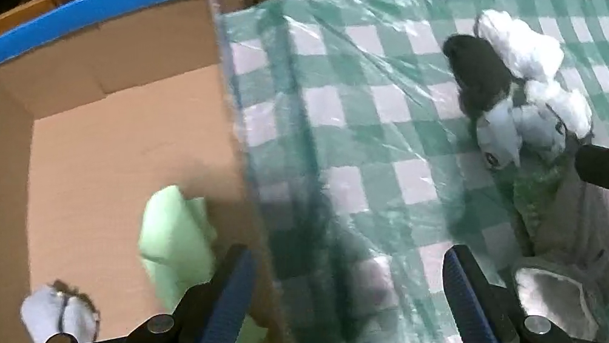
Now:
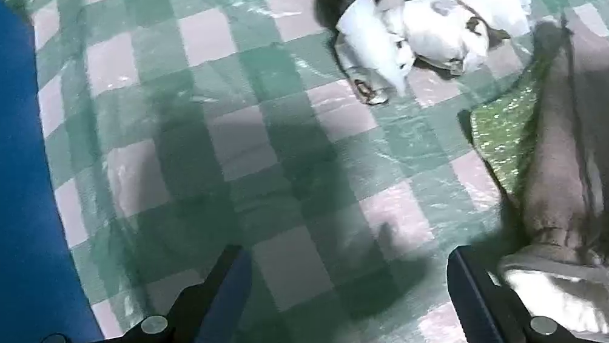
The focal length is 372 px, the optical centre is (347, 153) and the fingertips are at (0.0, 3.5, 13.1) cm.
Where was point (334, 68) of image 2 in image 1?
[472, 142]
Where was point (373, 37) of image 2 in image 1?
[507, 127]
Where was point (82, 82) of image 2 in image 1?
[297, 112]
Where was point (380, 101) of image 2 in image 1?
[499, 169]
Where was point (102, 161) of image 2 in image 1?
[319, 174]
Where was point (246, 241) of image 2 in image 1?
[415, 244]
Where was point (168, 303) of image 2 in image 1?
[366, 279]
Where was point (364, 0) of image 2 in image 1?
[503, 103]
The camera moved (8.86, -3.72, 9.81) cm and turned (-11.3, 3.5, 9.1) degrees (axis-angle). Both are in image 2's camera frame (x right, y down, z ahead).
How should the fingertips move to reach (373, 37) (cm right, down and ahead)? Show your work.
Same point in image 1: (507, 127)
Lens distortion: too large to triangulate
Depth by eye ≈ 17.7 cm
Right of the camera ≈ 1.3 cm
Down from the camera ≈ -5.7 cm
Offset = (right, down, depth) - fingertips = (1.3, -5.7, 17.7) - (0.0, 3.5, 13.1) = (1.3, -9.2, 4.6) cm
Would closing now pinch that exact spot? no
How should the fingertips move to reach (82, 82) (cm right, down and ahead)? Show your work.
Same point in image 1: (297, 112)
Lens distortion: too large to triangulate
Depth by eye ≈ 17.2 cm
Right of the camera ≈ -15.3 cm
Down from the camera ≈ -4.1 cm
Offset = (right, down, depth) - fingertips = (-15.3, -4.1, 17.2) - (0.0, 3.5, 13.1) = (-15.3, -7.6, 4.1) cm
Would closing now pinch that exact spot? no
